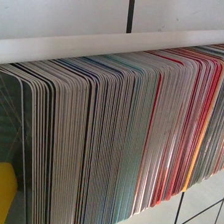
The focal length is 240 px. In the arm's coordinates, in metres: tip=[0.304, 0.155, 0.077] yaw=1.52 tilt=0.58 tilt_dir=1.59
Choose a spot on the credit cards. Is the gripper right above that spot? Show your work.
Credit cards: pixel (149, 128)
Going straight down, the gripper lands at: (106, 158)
Gap right in the picture ≈ 0.023 m
Gap up in the picture ≈ 0.006 m
Picture right, in the arm's axes = (cos(yaw), sin(yaw)) = (cos(1.52), sin(1.52)) = (0.051, 0.999)
Picture up, in the arm's axes = (-sin(yaw), cos(yaw)) = (-0.999, 0.051)
Move = gap right × picture right + gap up × picture up = 0.023 × (0.051, 0.999) + 0.006 × (-0.999, 0.051) = (-0.005, 0.023) m
Goal = tip + move = (0.304, 0.155) + (-0.005, 0.023) = (0.299, 0.178) m
Length of the move = √((-0.005)² + 0.023²) = 0.024 m
Lined up (within 0.02 m)? 0.024 ≥ 0.02, so no
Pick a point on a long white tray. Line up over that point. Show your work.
Long white tray: pixel (100, 45)
Going straight down, the gripper lands at: (106, 158)
Gap right in the picture ≈ 0.008 m, ignoring height (the point only appears left of the landing spot because of the viewpoint)
Gap up in the picture ≈ 0.042 m
Picture right, in the arm's axes = (cos(yaw), sin(yaw)) = (cos(1.52), sin(1.52)) = (0.051, 0.999)
Picture up, in the arm's axes = (-sin(yaw), cos(yaw)) = (-0.999, 0.051)
Move = gap right × picture right + gap up × picture up = 0.008 × (0.051, 0.999) + 0.042 × (-0.999, 0.051) = (-0.042, 0.010) m
Goal = tip + move = (0.304, 0.155) + (-0.042, 0.010) = (0.262, 0.165) m
Length of the move = √((-0.042)² + 0.010²) = 0.043 m
Lined up before the move (within 0.02 m)? 0.043 ≥ 0.02, so no
